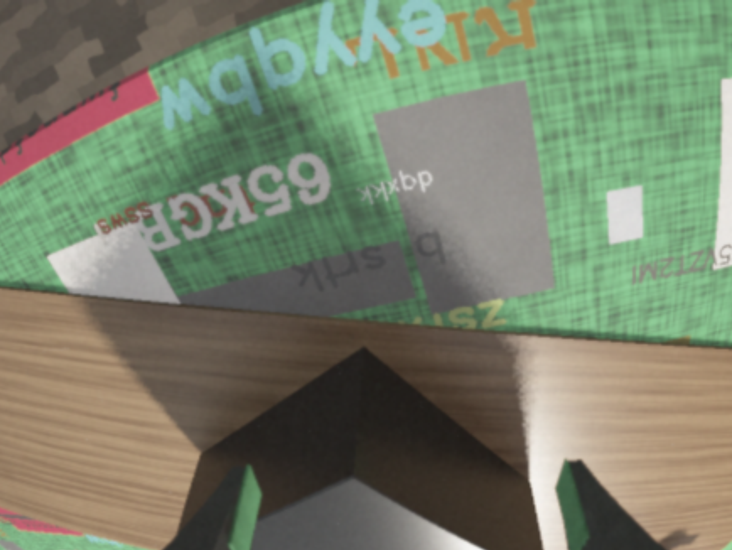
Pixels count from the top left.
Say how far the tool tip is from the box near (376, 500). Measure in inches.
1 in

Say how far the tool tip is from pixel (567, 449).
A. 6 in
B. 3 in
A

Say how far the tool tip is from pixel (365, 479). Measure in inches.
1 in

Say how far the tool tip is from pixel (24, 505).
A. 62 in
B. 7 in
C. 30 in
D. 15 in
D

